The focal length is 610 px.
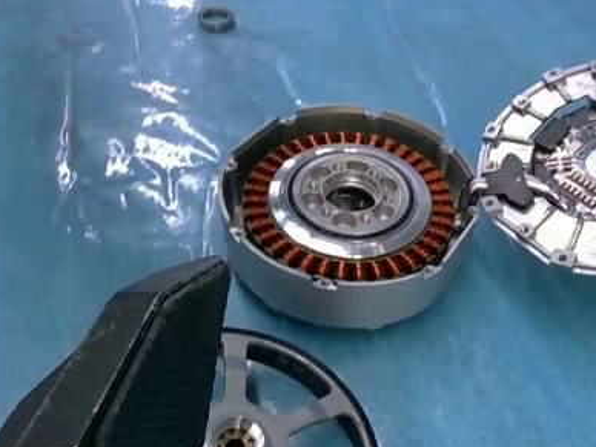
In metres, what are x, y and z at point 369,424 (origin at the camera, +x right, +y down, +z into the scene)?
(0.022, 0.061, 0.182)

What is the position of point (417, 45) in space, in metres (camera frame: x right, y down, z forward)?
(0.069, -0.102, 0.346)

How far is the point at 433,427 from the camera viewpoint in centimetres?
19.3

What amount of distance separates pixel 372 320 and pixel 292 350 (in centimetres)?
2.8

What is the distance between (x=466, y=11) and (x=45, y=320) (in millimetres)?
297

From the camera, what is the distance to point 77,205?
257 mm

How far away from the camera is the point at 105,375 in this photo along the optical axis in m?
0.068

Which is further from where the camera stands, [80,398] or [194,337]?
[194,337]

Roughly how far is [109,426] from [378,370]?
151 millimetres

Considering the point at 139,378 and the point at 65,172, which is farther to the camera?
the point at 65,172

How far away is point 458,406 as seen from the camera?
0.198 m

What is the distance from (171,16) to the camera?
359 millimetres

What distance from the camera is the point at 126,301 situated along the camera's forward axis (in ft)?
0.268

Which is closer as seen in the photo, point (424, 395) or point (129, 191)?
point (424, 395)

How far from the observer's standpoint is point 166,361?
7.8 centimetres

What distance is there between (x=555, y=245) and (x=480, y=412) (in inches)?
2.39

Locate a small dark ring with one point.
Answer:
[217, 20]

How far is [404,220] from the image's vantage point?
20.8 cm
